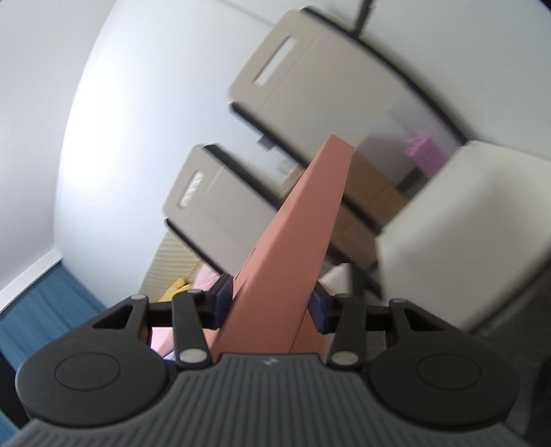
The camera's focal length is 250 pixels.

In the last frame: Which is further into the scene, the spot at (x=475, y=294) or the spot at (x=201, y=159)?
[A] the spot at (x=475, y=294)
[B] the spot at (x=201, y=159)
[B] the spot at (x=201, y=159)
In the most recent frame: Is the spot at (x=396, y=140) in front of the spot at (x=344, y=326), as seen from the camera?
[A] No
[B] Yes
[A] No
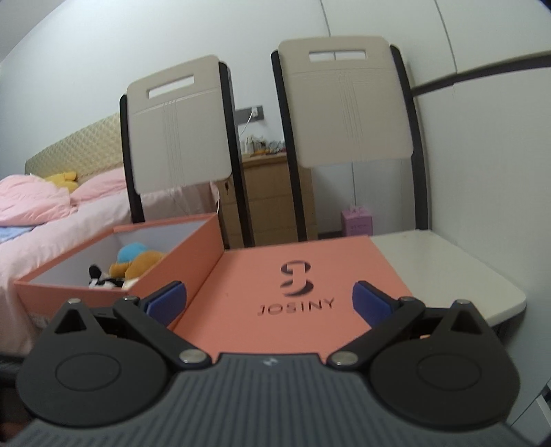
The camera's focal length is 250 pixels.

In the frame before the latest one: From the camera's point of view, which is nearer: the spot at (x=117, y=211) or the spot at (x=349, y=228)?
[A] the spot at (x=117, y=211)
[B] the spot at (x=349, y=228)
[B] the spot at (x=349, y=228)
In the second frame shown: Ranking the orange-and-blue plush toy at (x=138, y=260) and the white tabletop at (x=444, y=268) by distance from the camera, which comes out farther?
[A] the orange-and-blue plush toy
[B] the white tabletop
[A] the orange-and-blue plush toy
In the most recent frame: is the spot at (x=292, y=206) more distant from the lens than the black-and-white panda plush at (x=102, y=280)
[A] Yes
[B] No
[A] Yes
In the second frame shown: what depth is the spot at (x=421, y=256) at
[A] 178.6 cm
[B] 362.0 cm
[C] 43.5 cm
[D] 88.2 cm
[C] 43.5 cm
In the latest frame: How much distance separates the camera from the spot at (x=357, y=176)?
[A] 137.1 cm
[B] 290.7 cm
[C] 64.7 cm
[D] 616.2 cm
[A] 137.1 cm
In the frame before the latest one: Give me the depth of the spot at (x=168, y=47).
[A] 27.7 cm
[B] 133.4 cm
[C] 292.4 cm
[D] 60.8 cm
[B] 133.4 cm
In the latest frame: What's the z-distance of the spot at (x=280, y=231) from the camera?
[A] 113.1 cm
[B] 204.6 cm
[A] 113.1 cm
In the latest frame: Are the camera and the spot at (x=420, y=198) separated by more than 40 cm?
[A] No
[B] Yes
[B] Yes
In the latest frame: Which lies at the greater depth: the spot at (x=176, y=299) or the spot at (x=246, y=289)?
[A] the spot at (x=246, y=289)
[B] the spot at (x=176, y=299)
[A] the spot at (x=246, y=289)
